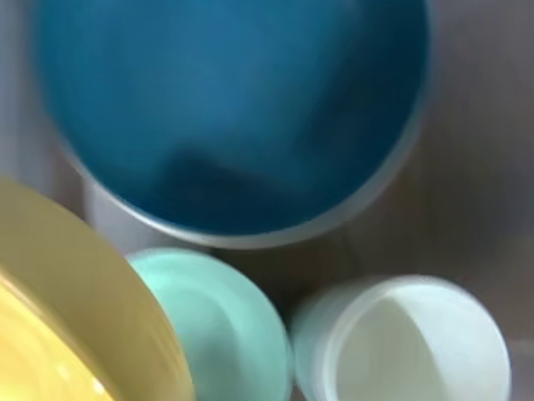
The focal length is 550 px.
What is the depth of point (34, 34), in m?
0.27
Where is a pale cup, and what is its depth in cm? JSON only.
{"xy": [407, 371], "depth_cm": 23.7}
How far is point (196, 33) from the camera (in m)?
0.32
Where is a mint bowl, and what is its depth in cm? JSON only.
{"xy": [220, 332], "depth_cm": 31.2}
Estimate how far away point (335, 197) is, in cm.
29.9
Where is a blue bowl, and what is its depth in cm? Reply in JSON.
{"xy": [228, 77], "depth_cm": 32.8}
